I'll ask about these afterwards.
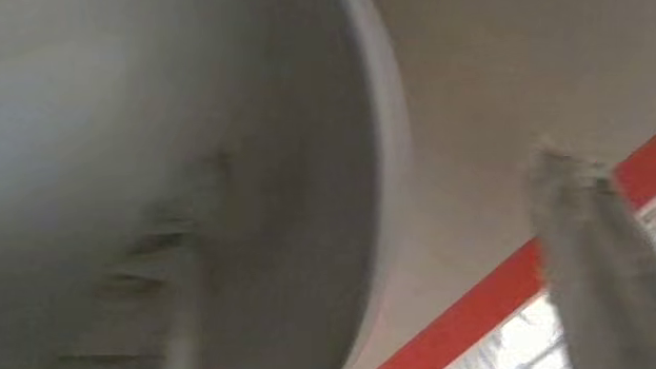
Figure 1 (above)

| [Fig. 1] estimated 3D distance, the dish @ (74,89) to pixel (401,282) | 8.5 cm |
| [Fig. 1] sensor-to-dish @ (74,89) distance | 14.2 cm |
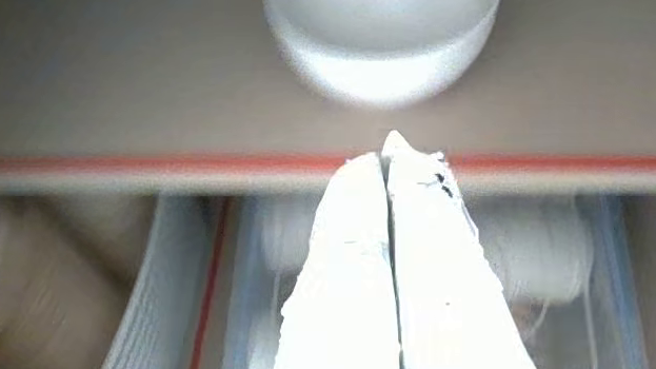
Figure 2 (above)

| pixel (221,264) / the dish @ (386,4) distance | 46.1 cm |
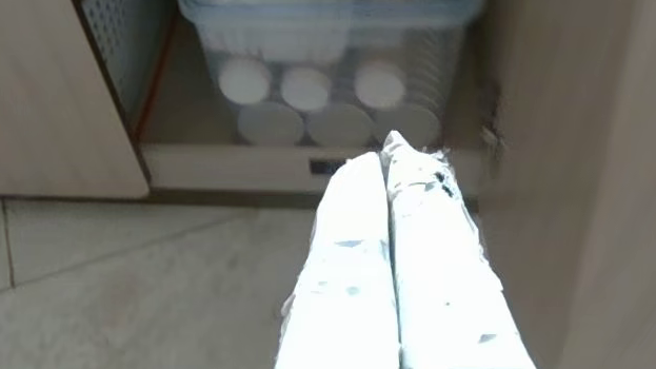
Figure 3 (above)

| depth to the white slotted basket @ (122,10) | 80.8 cm |
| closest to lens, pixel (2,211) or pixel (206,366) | Pixel (206,366) |
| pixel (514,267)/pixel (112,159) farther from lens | Pixel (112,159) |
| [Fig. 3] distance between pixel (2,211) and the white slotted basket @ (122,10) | 32.4 cm |
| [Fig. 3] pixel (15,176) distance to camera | 83.3 cm |
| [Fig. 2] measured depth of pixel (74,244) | 57.3 cm |
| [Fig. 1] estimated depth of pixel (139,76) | 14.1 cm |
